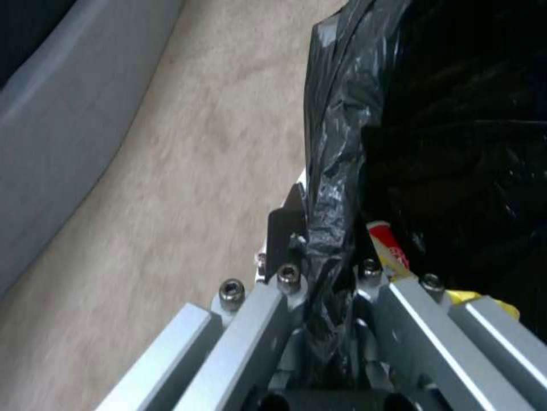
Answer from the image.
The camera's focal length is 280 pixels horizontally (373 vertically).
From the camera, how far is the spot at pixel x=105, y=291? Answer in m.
Looks like 0.477 meters.
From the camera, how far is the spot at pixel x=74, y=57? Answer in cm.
Approximately 47.3 centimeters.
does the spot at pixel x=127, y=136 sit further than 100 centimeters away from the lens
No
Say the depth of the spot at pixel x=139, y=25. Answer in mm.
615 millimeters.
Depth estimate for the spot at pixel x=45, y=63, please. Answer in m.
Maybe 0.444 meters.
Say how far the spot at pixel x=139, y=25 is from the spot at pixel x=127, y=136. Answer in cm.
It's about 18.5 centimeters.
